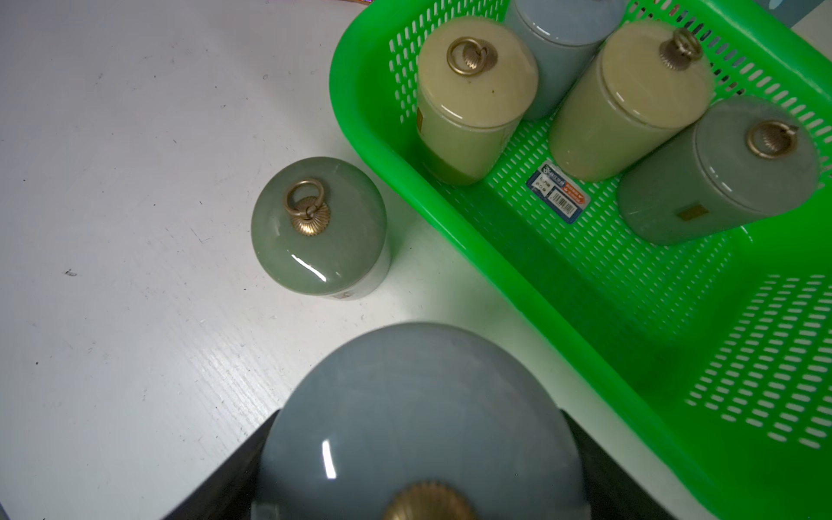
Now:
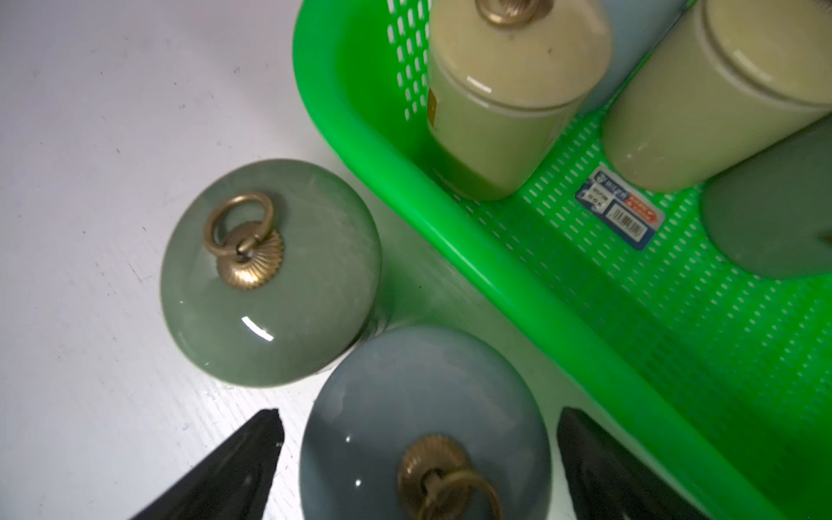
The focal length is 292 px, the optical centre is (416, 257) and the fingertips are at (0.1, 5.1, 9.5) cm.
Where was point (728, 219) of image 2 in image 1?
[632, 203]
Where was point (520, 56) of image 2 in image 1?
[475, 94]
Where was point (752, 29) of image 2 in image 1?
[626, 77]
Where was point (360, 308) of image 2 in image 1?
[374, 249]
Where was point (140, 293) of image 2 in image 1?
[202, 251]
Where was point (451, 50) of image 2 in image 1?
[431, 86]
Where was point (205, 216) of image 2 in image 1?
[282, 192]
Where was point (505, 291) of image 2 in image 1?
[473, 252]
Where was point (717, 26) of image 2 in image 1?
[606, 73]
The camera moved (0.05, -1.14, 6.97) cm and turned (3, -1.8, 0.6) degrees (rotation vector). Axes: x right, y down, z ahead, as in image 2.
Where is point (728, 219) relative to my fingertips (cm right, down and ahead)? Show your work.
Same point in image 1: (632, 203)
Lens distortion: small
Corrected for the turn = (632, 203) rotated by (-3, 1.8, -0.6) degrees = (644, 215)
Shift in x = 644 - 728 = -84 px
Pixels from centre = 644 - 416 = 228 px
Depth = (focal length · move right - pixels from centre · move ahead) / shift = (292 · 0.05 - 228 · 6.97) / (-84) = (14.6 - 1589.16) / (-84) = -1574.56 / (-84) = 18.7 cm
Right of the camera ≈ 20.1 cm
Down from the camera ≈ -2.2 cm
Offset = (right, down, depth) - fingertips = (20.1, -2.2, 18.7) - (0.1, 5.1, 9.5) = (20.0, -7.3, 9.2) cm
Between the fingers? no
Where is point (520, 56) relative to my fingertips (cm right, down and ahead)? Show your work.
Same point in image 1: (475, 94)
Lens distortion: small
Corrected for the turn = (475, 94) rotated by (-3, 1.8, -0.6) degrees = (481, 112)
Shift in y = 112 - 56 = 56 px
Pixels from centre = 112 - 257 = -145 px
Depth = (focal length · move down - pixels from centre · move ahead) / shift = (292 · (-1.14) - (-145) · 6.97) / 56 = (-332.88 - (-1010.65)) / 56 = 677.77 / 56 = 12.1 cm
Right of the camera ≈ 4.3 cm
Down from the camera ≈ -7.8 cm
Offset = (right, down, depth) - fingertips = (4.3, -7.8, 12.1) - (0.1, 5.1, 9.5) = (4.2, -12.9, 2.6) cm
Between the fingers? no
